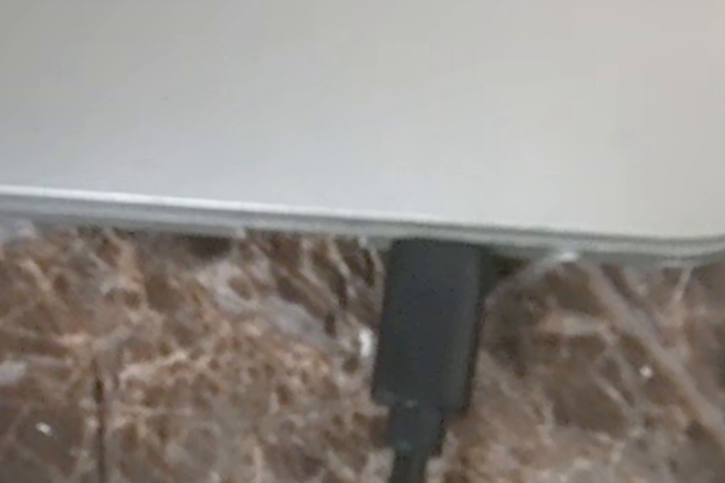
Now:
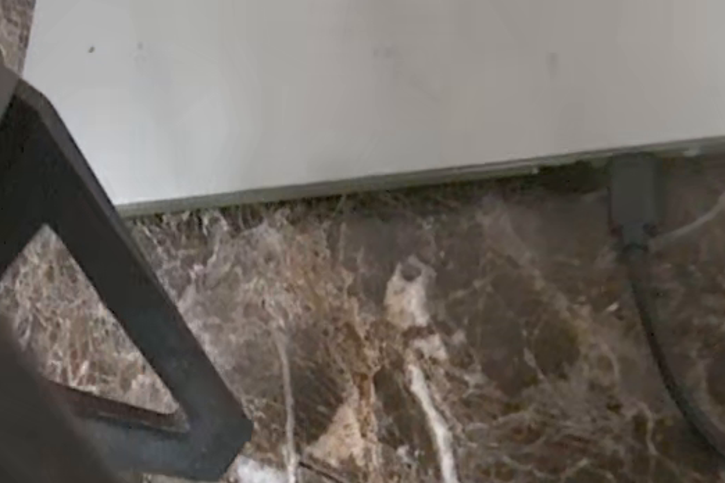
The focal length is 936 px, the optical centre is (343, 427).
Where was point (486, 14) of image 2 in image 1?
out of view
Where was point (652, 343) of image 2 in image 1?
out of view
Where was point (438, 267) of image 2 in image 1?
out of view
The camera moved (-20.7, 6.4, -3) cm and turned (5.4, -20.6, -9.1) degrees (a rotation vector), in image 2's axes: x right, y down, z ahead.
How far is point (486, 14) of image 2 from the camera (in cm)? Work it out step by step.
Same point in image 1: out of view, so can't triangulate
Depth ≈ 21.7 cm
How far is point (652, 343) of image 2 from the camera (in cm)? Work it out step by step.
Same point in image 1: out of view, so can't triangulate
Depth ≈ 19.4 cm
